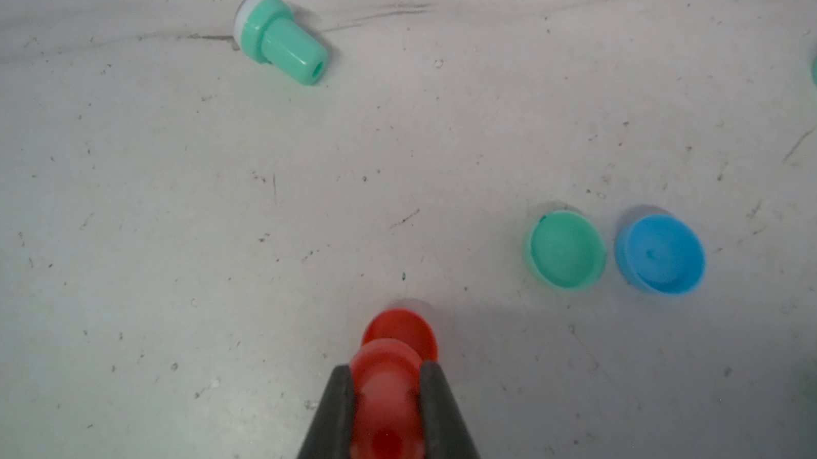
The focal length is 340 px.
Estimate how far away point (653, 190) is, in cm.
13.4
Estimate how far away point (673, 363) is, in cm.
11.8
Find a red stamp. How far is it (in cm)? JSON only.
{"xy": [385, 418], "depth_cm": 7.3}
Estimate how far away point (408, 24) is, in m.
0.16
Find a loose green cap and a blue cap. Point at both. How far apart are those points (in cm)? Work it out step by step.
Loose green cap: pixel (564, 249), depth ~ 12.8 cm
Blue cap: pixel (659, 254), depth ~ 12.5 cm
Difference across the image ~ 3.3 cm
Depth difference = 12.8 - 12.5 = 0.3 cm
Total distance = sqrt(difference across the image**2 + depth difference**2) = sqrt(3.3**2 + 0.3**2) = 3.3 cm
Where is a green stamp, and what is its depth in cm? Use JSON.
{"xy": [278, 40], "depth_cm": 13.9}
